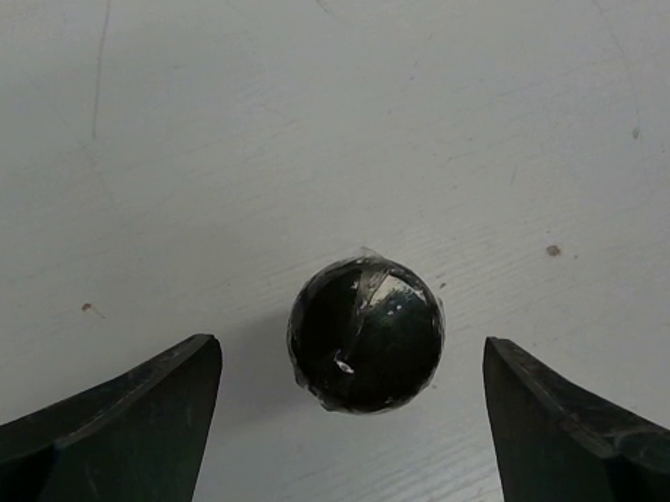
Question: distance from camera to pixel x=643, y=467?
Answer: approximately 0.062 m

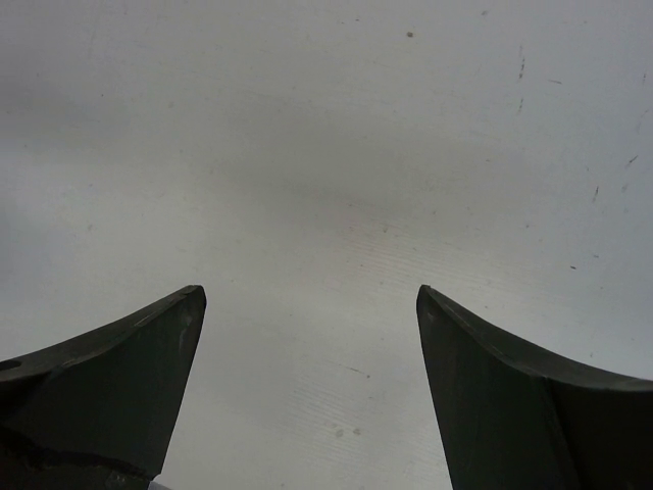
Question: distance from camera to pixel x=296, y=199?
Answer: approximately 0.383 m

